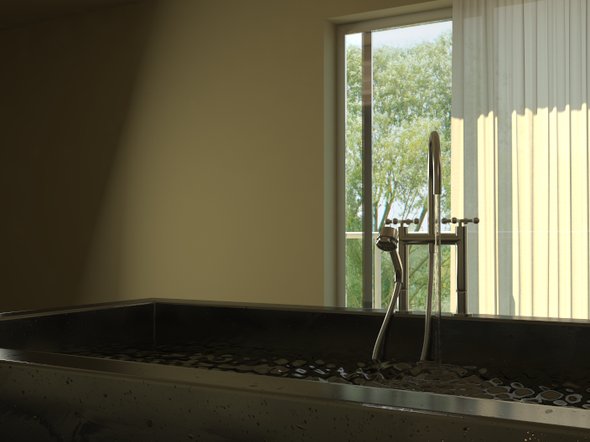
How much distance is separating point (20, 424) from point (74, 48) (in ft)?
16.6

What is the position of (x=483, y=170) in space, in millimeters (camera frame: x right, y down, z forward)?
(1036, -278, 4019)

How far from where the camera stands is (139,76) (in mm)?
5436

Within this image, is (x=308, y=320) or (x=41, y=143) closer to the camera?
(x=308, y=320)

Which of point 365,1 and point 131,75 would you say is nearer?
point 365,1

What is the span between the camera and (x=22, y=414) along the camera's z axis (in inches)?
47.3

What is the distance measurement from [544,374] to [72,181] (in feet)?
15.6

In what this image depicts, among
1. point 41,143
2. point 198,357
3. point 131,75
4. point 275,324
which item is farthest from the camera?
point 41,143

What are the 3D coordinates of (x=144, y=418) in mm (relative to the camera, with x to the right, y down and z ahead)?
(-211, 280, 1066)

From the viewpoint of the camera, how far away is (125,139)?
18.0 ft

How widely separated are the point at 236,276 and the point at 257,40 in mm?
1560

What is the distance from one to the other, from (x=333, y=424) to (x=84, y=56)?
5.33m

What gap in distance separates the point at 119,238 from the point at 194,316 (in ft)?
11.1

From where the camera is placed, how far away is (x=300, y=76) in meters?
4.71

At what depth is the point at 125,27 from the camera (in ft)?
18.1

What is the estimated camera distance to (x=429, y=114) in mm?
4416

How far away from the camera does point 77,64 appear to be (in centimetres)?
578

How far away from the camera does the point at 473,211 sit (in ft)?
13.3

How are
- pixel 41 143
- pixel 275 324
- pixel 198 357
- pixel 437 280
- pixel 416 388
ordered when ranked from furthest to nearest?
pixel 41 143 → pixel 275 324 → pixel 198 357 → pixel 437 280 → pixel 416 388

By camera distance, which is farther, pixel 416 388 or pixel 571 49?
pixel 571 49

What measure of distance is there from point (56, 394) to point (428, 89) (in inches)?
143

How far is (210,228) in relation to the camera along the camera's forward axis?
507 cm

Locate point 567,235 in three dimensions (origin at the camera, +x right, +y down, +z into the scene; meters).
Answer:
(1.42, 0.08, 3.79)
